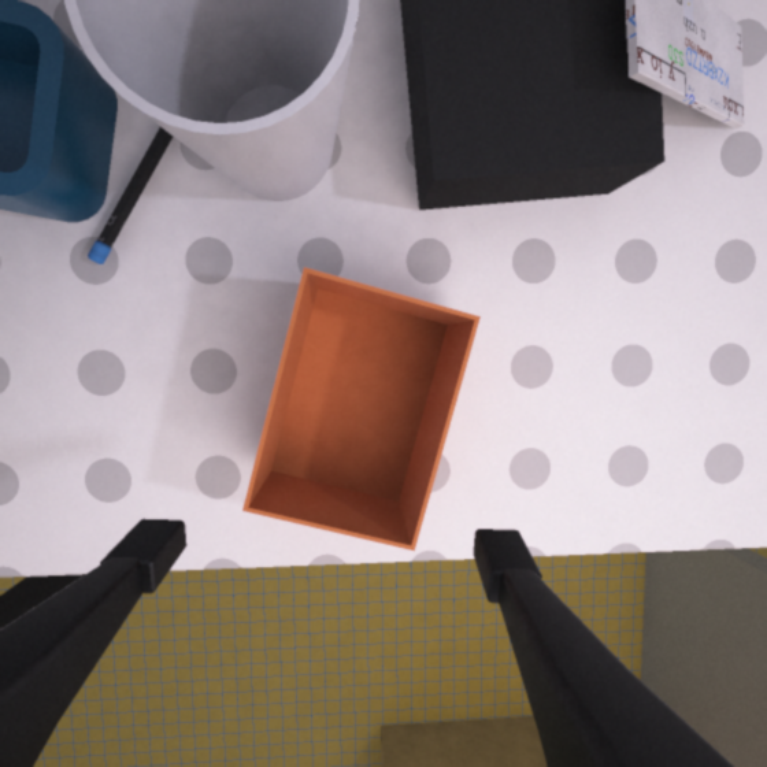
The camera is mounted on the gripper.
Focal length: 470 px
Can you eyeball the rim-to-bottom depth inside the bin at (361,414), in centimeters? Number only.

5.5

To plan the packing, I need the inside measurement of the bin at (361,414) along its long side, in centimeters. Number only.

9.8

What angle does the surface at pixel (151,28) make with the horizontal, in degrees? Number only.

83

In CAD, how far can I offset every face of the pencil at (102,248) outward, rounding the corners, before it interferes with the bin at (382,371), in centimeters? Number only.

9.3

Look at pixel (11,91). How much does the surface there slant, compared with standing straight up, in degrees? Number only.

90

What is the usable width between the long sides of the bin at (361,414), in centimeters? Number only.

7.0

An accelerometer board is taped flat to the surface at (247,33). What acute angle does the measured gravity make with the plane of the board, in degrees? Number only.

7

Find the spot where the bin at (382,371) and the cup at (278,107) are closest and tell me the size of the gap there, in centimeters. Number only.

3.7

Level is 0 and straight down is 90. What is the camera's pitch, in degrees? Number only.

84

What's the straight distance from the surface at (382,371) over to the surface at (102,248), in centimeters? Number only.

14.9

